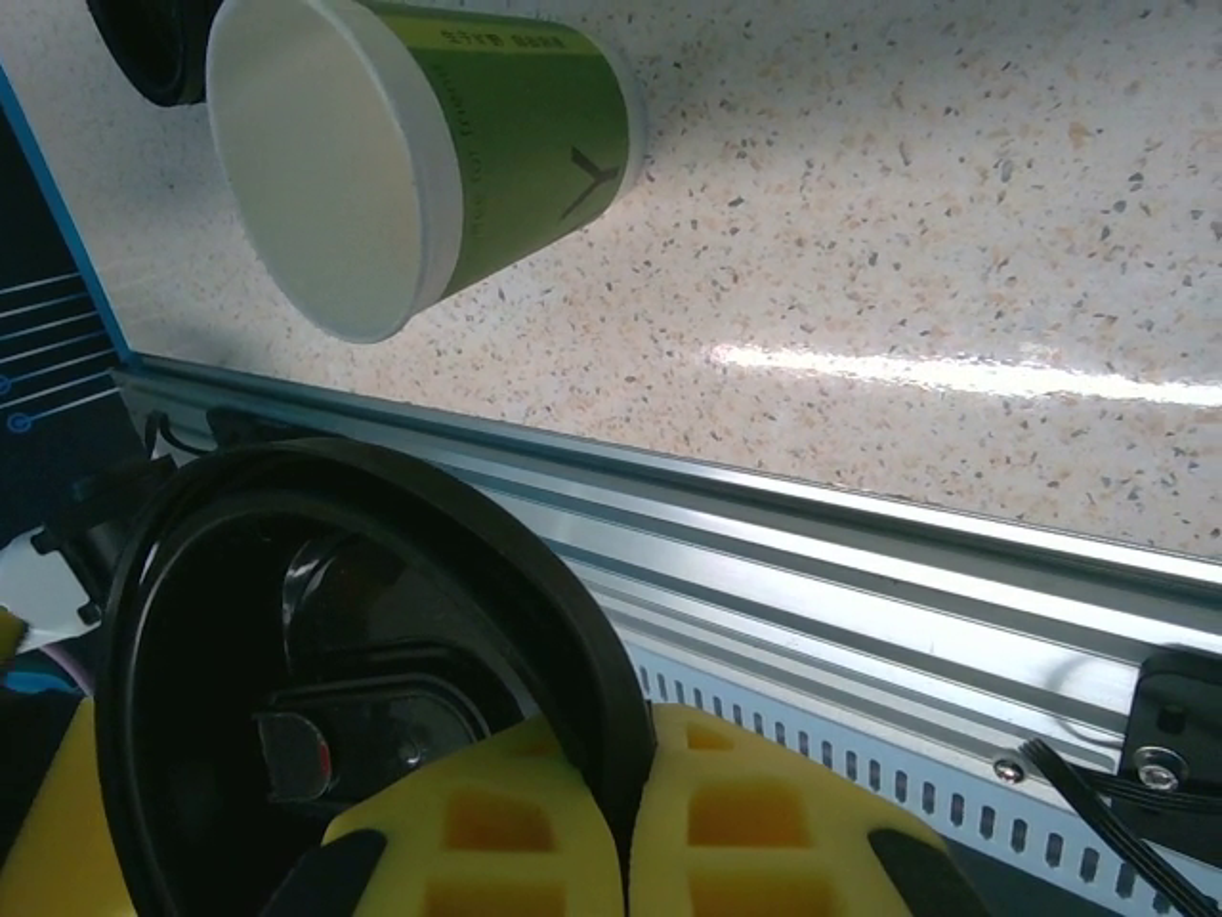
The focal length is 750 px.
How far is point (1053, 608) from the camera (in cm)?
23.4
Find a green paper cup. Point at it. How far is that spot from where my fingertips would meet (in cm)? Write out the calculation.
Where the fingertips would meet: pixel (624, 744), depth: about 9.3 cm
Green paper cup: pixel (409, 148), depth: about 16.4 cm
Ahead = object depth - fingertip depth = 16.4 - 9.3 = 7.1 cm
Right of the fingertips: about -4.6 cm
Down from the fingertips: about -10.5 cm
Distance = sqrt(ahead^2 + right^2 + down^2) = sqrt(7.1^2 + (-4.6)^2 + (-10.5)^2) = 13.5 cm
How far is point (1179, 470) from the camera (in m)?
0.195
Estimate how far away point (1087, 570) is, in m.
0.223
